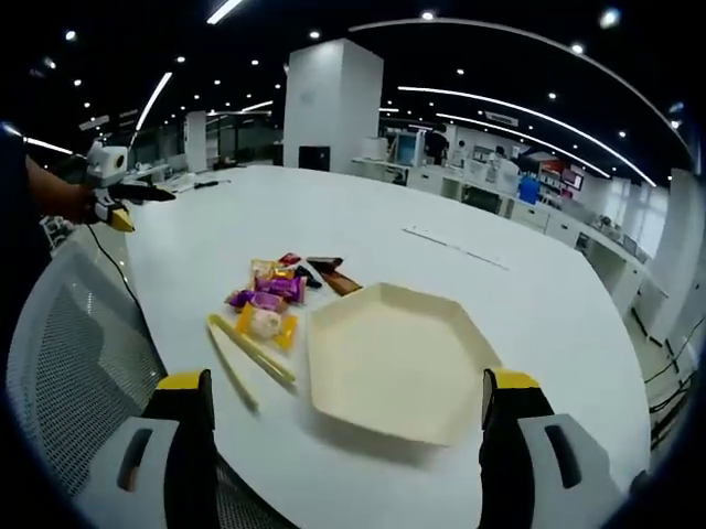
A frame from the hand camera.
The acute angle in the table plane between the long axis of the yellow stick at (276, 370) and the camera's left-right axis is 30°.
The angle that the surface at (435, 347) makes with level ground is 0°.
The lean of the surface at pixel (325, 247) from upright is 90°.
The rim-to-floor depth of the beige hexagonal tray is 24 millimetres.
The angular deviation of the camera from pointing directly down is 60°.
